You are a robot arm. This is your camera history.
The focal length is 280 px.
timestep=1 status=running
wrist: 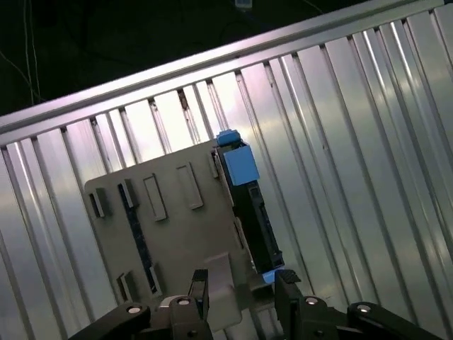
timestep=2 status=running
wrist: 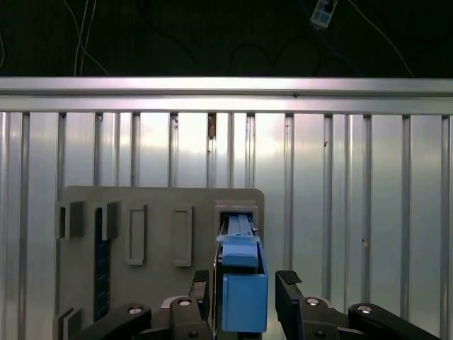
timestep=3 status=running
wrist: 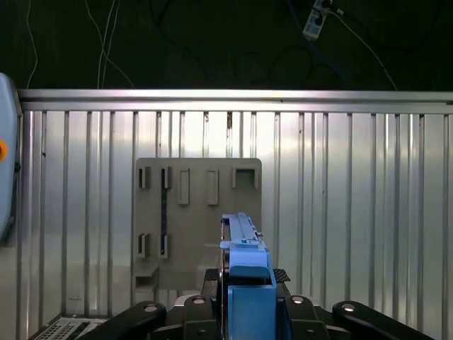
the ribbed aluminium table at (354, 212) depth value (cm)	46.4
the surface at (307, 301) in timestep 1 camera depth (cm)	11.6
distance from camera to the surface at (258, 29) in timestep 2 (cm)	113.3
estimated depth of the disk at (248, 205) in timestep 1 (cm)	21.0
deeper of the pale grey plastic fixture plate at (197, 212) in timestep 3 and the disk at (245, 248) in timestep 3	pale grey plastic fixture plate
